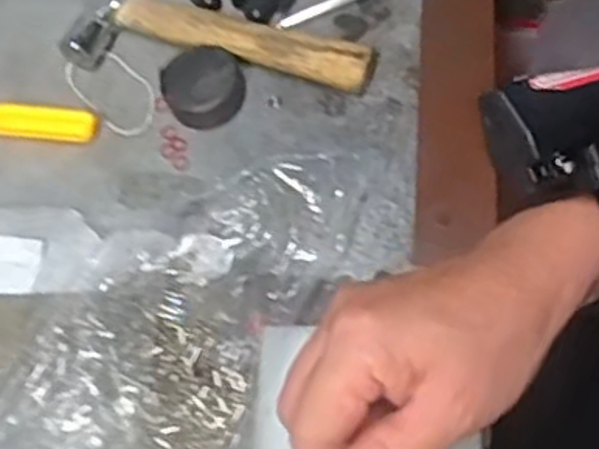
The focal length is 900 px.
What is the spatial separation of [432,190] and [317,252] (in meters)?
0.062

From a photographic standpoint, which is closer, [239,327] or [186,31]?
[239,327]

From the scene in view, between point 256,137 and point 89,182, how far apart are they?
83 mm

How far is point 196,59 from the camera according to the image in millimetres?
447

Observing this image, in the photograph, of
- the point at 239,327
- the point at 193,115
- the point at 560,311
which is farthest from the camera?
the point at 193,115

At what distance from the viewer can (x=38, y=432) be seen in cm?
37.4

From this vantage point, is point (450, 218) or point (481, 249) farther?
point (450, 218)

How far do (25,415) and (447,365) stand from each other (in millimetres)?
173

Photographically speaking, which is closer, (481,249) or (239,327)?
(481,249)

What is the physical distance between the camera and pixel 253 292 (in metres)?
0.418

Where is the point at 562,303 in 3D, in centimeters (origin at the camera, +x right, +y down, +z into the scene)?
(9.0, 2.7, 30.5)

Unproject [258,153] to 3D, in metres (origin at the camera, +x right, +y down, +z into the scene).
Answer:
(-0.020, -0.035, 0.446)

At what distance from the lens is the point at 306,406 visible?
0.306m

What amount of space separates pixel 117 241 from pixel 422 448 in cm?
20.0

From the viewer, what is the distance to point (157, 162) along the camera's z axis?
456mm

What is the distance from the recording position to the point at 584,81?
317 millimetres

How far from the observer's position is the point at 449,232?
417 mm

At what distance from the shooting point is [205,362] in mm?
404

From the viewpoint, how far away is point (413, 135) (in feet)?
1.431

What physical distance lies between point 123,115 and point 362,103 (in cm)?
12.1

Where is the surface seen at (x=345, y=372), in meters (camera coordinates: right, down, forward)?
(0.015, 0.047, 0.300)

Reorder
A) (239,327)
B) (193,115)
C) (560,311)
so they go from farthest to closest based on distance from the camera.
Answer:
(193,115) → (239,327) → (560,311)

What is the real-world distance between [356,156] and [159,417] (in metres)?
0.145
